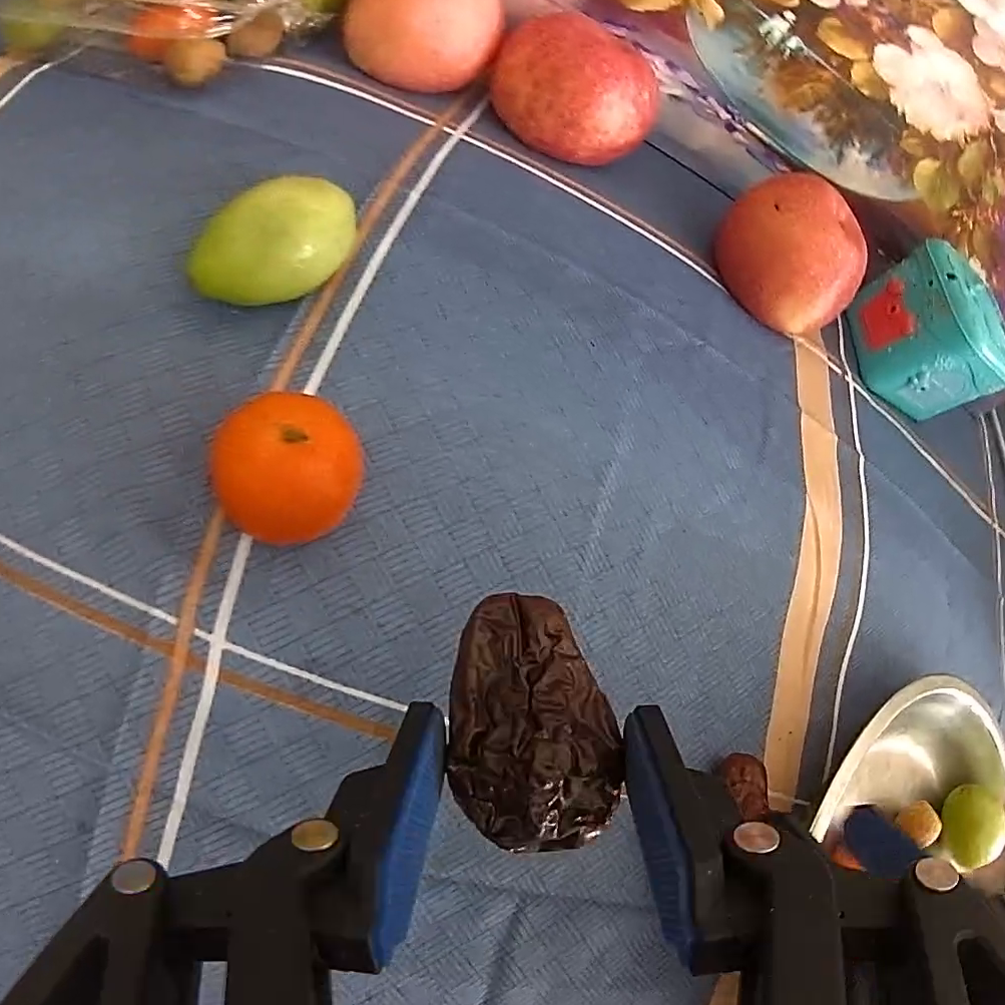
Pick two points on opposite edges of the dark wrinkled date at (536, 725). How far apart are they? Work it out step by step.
Physical span ≈ 5.4 cm
Opposite edges: (536, 595), (536, 852)
Span in the image = 852 - 595 = 257 px
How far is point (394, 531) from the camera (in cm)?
17.5
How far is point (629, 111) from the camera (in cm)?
21.6
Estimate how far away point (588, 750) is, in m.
0.115
